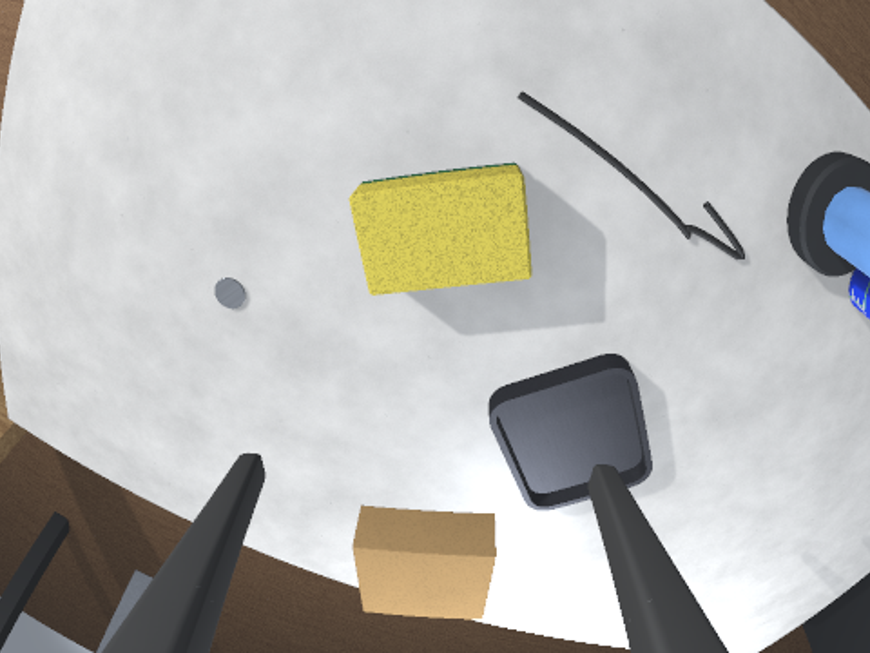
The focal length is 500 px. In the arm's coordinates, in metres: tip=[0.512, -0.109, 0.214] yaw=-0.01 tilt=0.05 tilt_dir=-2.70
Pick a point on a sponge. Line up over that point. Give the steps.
Sponge: pixel (443, 229)
Spot straight below the gripper: (449, 233)
Error right in the image ≈ -0.003 m
Error up in the image ≈ 0.002 m
Image right, in the arm's axes = (cos(yaw), sin(yaw)) = (cos(-0.01), sin(-0.01)) = (1.000, -0.010)
Image up, in the arm's axes = (-sin(yaw), cos(yaw)) = (0.010, 1.000)
Move = error right · image right + error up · image up = -0.003 · (1.000, -0.010) + 0.002 · (0.010, 1.000) = (-0.003, 0.002) m
New position = tip + move = (0.512, -0.109) + (-0.003, 0.002) = (0.509, -0.107) m
Length of the move = √((-0.003)² + 0.002²) = 0.004 m
Lined up before the move (within 0.02 m)? 0.004 < 0.02, so yes
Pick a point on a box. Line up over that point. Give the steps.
Box: pixel (425, 561)
Spot straight below the gripper: (449, 233)
Error right in the image ≈ -0.007 m
Error up in the image ≈ -0.289 m
Image right, in the arm's axes = (cos(yaw), sin(yaw)) = (cos(-0.01), sin(-0.01)) = (1.000, -0.010)
Image up, in the arm's axes = (-sin(yaw), cos(yaw)) = (0.010, 1.000)
Move = error right · image right + error up · image up = -0.007 · (1.000, -0.010) + (-0.289) · (0.010, 1.000) = (-0.010, -0.289) m
New position = tip + move = (0.512, -0.109) + (-0.010, -0.289) = (0.502, -0.398) m
Length of the move = √((-0.010)² + (-0.289)²) = 0.289 m
Lined up before the move (within 0.02 m)? 0.289 ≥ 0.02, so no
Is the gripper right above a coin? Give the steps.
Coin: pixel (229, 292)
Spot straight below the gripper: (449, 233)
Error right in the image ≈ -0.155 m
Error up in the image ≈ -0.061 m
Image right, in the arm's axes = (cos(yaw), sin(yaw)) = (cos(-0.01), sin(-0.01)) = (1.000, -0.010)
Image up, in the arm's axes = (-sin(yaw), cos(yaw)) = (0.010, 1.000)
Move = error right · image right + error up · image up = -0.155 · (1.000, -0.010) + (-0.061) · (0.010, 1.000) = (-0.156, -0.059) m
New position = tip + move = (0.512, -0.109) + (-0.156, -0.059) = (0.356, -0.168) m
Length of the move = √((-0.156)² + (-0.059)²) = 0.167 m
Lined up (within 0.02 m)? 0.167 ≥ 0.02, so no
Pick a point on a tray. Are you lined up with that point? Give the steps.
Tray: pixel (571, 430)
Spot straight below the gripper: (449, 233)
Error right in the image ≈ 0.104 m
Error up in the image ≈ -0.167 m
Image right, in the arm's axes = (cos(yaw), sin(yaw)) = (cos(-0.01), sin(-0.01)) = (1.000, -0.010)
Image up, in the arm's axes = (-sin(yaw), cos(yaw)) = (0.010, 1.000)
Move = error right · image right + error up · image up = 0.104 · (1.000, -0.010) + (-0.167) · (0.010, 1.000) = (0.102, -0.168) m
New position = tip + move = (0.512, -0.109) + (0.102, -0.168) = (0.614, -0.277) m
Length of the move = √(0.102² + (-0.168)²) = 0.197 m
Lined up (within 0.02 m)? 0.197 ≥ 0.02, so no
